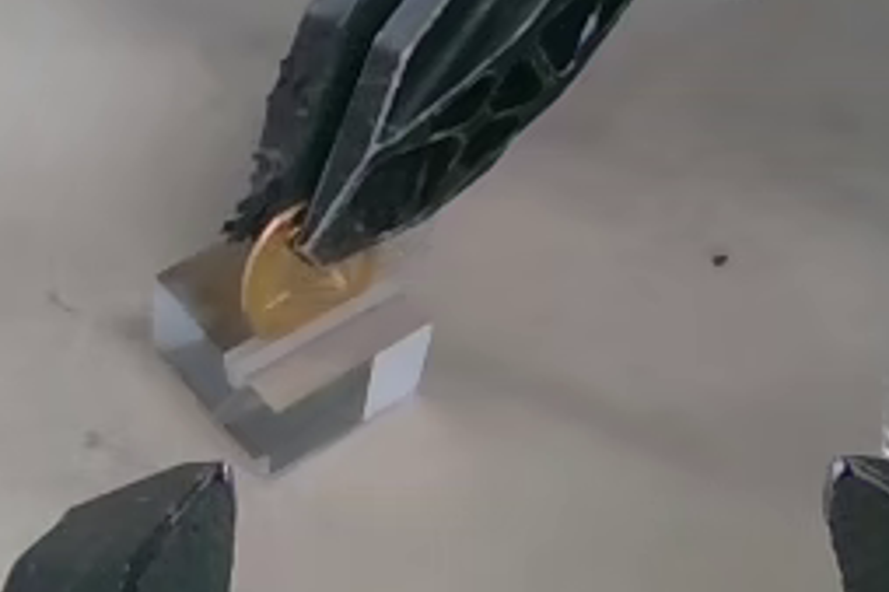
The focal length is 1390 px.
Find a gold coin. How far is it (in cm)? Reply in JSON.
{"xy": [285, 285], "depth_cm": 19.2}
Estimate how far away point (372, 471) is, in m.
0.191
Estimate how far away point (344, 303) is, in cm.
19.7
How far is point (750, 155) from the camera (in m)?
0.241
